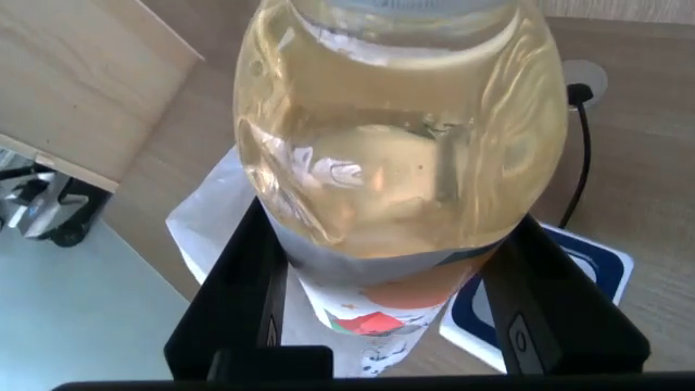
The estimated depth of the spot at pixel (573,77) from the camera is 351 millimetres.
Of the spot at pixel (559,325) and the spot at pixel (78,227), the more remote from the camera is the spot at pixel (78,227).
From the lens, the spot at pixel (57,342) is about 1612 millimetres away.
